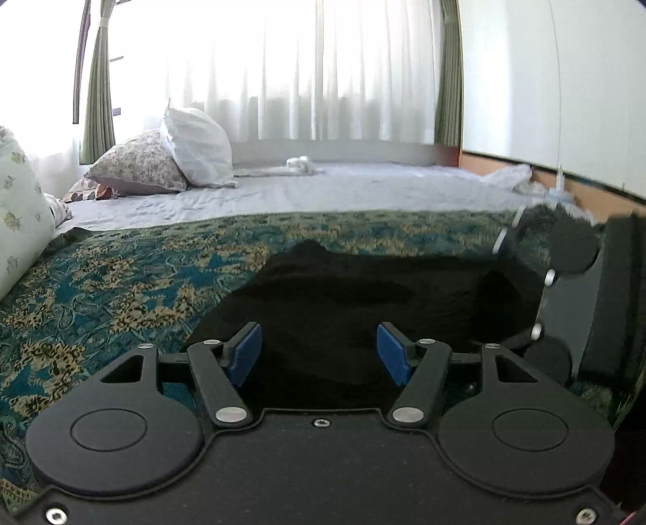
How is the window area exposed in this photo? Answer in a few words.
Very bright and overexposed

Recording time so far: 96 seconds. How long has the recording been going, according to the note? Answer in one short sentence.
The recording has been going for 96 seconds.

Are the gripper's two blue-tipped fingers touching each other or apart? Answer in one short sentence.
The two blue-tipped fingers are apart.

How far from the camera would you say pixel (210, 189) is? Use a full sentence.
Pixel (210, 189) sits 40.0 in from the camera.

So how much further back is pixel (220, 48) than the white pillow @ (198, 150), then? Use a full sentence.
Pixel (220, 48) is more remote from the camera than the white pillow @ (198, 150) by 15.2 in.

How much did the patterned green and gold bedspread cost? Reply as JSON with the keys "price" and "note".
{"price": null, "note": "The price can't be told from the photo."}

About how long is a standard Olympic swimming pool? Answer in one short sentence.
An Olympic swimming pool is 50 metres long.

